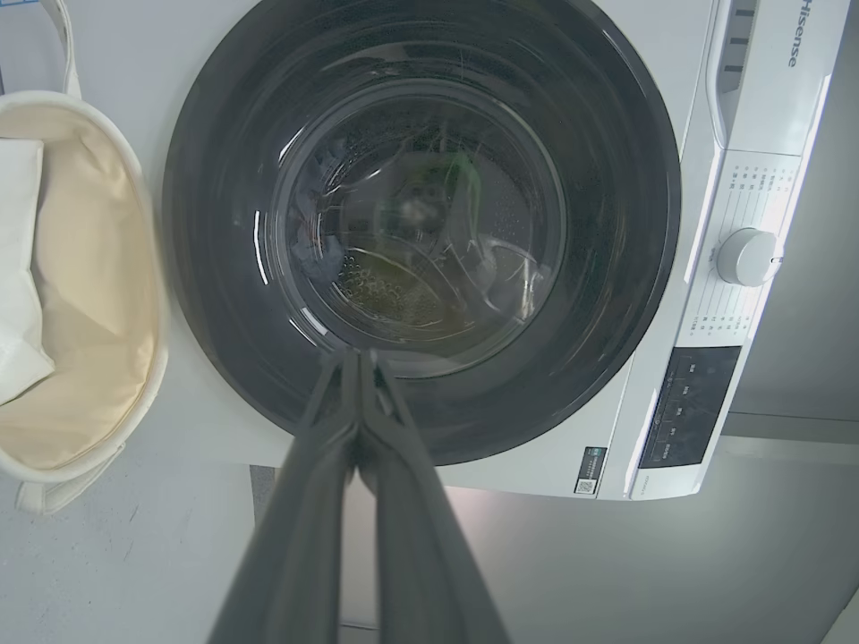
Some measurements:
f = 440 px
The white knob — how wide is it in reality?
5.5 cm.

